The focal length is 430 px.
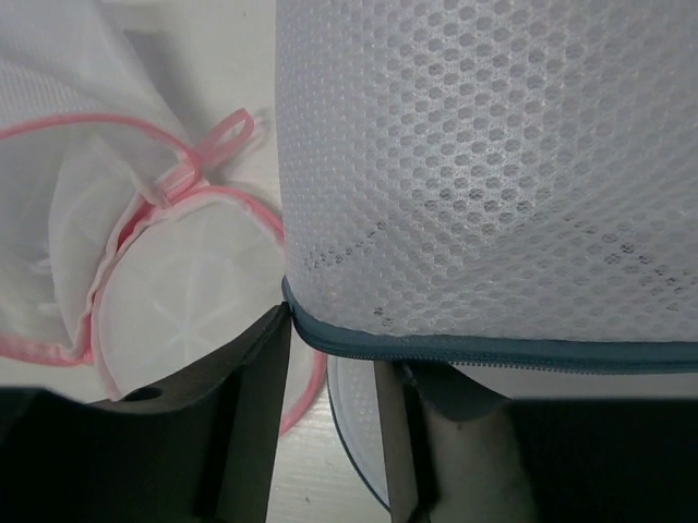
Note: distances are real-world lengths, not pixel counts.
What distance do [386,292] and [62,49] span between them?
23.9 cm

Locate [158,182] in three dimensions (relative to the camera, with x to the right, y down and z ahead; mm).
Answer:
(-108, -47, 243)

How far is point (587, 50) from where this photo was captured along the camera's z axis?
3.26 inches

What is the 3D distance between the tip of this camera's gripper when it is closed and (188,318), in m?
0.129

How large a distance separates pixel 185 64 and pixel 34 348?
199 mm

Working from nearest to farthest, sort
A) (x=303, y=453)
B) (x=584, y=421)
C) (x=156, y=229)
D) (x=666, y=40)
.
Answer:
1. (x=584, y=421)
2. (x=666, y=40)
3. (x=303, y=453)
4. (x=156, y=229)

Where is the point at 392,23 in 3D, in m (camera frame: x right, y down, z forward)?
(0.010, -0.053, 0.094)

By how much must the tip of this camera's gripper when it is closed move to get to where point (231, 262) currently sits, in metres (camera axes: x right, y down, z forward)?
(-0.059, -0.019, 0.092)

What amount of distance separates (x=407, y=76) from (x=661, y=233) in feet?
0.205

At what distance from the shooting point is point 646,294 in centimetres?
8.8

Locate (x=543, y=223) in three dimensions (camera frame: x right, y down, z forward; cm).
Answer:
(4.1, -0.9, 9.0)

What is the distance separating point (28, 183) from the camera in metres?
0.243

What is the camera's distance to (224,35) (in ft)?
0.854

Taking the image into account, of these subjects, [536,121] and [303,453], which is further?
[303,453]

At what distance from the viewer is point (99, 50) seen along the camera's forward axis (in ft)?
0.752

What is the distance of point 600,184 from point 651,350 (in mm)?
37

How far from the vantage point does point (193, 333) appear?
0.800 ft

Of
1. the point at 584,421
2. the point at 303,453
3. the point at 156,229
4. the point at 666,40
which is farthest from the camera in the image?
the point at 156,229

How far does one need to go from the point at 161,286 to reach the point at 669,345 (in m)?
0.241

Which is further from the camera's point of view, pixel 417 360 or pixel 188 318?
pixel 188 318

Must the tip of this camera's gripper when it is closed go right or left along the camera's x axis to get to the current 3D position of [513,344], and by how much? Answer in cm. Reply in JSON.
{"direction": "right", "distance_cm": 4.3}

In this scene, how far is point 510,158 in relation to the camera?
3.50 inches

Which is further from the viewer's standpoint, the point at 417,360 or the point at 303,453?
the point at 303,453

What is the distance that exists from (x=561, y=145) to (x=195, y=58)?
24.9cm

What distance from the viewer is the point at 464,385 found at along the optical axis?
82 mm

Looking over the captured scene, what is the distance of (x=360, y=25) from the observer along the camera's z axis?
3.87 inches

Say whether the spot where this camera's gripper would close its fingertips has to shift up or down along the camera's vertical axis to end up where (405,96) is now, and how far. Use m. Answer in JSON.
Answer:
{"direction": "up", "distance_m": 0.055}
